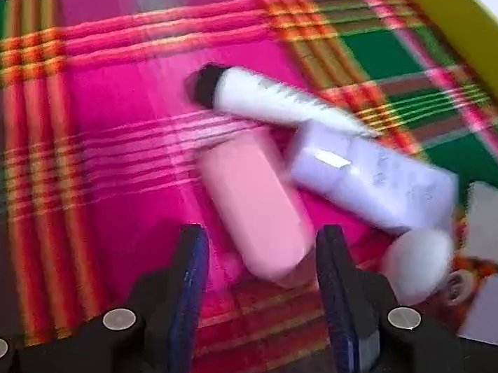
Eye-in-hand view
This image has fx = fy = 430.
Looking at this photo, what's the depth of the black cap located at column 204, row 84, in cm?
about 16.1 centimetres

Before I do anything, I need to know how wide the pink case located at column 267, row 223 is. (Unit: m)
about 0.024 metres

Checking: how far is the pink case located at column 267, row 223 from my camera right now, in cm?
about 12.7 centimetres

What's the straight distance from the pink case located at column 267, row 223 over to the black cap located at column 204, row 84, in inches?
about 2.4 inches

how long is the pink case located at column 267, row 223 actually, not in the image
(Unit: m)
about 0.051 metres

